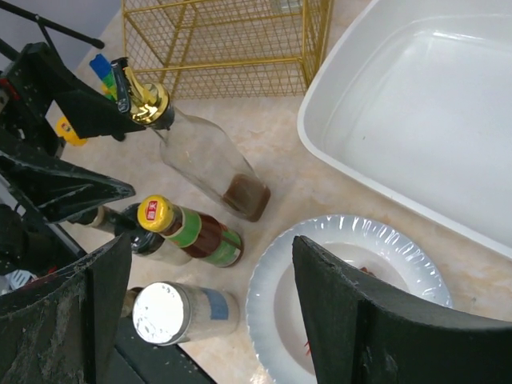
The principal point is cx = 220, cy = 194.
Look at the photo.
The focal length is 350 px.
how far is the yellow-capped bottle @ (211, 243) from the camera along each axis (x right, y down, z forward)? give three numbers in cm.
(-1.0, 5.5, 38.5)
